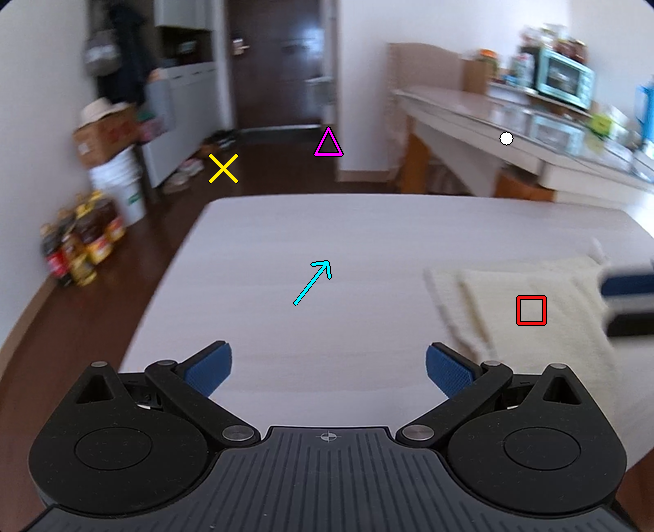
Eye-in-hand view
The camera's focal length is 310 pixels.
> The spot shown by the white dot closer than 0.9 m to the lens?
Yes.
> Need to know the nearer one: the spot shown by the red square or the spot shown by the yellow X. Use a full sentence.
When the spot shown by the red square and the spot shown by the yellow X are compared by distance to the camera, the closer is the spot shown by the red square.
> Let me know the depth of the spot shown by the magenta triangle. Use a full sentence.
The estimated depth of the spot shown by the magenta triangle from the camera is 2.76 m.
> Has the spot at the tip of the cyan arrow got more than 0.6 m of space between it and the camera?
No.
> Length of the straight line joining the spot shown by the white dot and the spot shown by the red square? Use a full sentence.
The vector from the spot shown by the white dot to the spot shown by the red square has a length of 0.31 m.
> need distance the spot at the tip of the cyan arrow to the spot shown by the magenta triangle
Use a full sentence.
A string stretched from the spot at the tip of the cyan arrow to the spot shown by the magenta triangle would measure 2.77 m.
